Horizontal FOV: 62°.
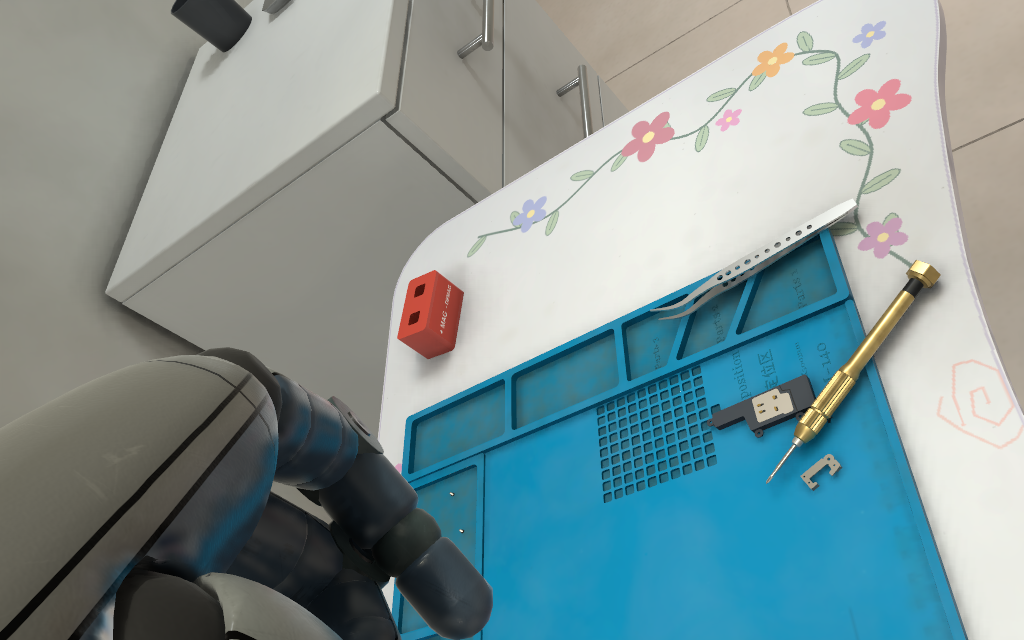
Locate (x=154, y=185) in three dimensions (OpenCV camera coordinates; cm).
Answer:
(-42.2, -15.9, 101.7)

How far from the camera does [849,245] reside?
1.432ft

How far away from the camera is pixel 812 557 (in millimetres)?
365

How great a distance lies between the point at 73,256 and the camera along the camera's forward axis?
93.6cm

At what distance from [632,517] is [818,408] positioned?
108 mm

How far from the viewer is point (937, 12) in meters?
0.477

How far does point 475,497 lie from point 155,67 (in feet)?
2.962

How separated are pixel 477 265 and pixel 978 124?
35.63 inches

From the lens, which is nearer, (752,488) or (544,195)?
(752,488)

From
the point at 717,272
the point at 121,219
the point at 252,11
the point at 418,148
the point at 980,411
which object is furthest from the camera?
the point at 252,11

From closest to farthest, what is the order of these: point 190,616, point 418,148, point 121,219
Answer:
point 190,616 → point 418,148 → point 121,219

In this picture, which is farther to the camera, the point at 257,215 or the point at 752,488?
the point at 257,215

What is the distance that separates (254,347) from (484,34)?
0.444 metres

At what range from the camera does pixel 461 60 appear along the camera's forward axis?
0.893 meters

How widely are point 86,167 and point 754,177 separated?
0.810 metres

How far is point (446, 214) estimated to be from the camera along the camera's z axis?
0.843m

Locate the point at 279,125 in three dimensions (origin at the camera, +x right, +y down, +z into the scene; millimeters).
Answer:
(-228, -191, 845)

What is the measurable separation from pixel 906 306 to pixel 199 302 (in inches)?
29.97

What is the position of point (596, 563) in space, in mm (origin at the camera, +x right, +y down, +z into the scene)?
(43, 123, 434)

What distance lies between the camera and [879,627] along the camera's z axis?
0.334 metres

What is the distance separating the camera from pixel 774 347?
1.413ft

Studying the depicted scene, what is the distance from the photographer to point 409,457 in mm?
567
